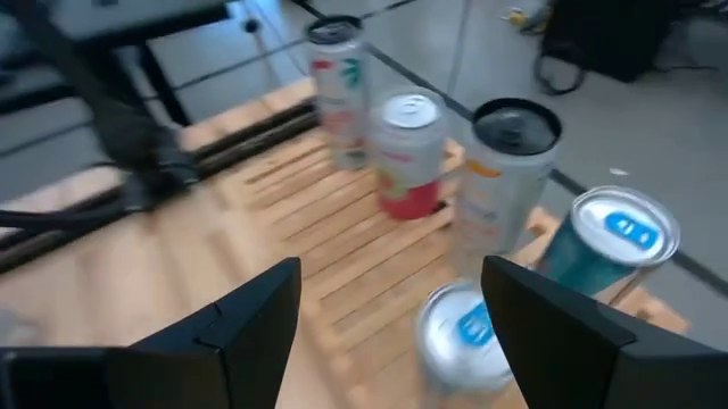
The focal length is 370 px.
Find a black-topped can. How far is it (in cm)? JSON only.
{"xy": [512, 145], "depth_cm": 21.9}
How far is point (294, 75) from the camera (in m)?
2.489
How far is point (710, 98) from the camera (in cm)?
193.0
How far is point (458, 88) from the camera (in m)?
2.220
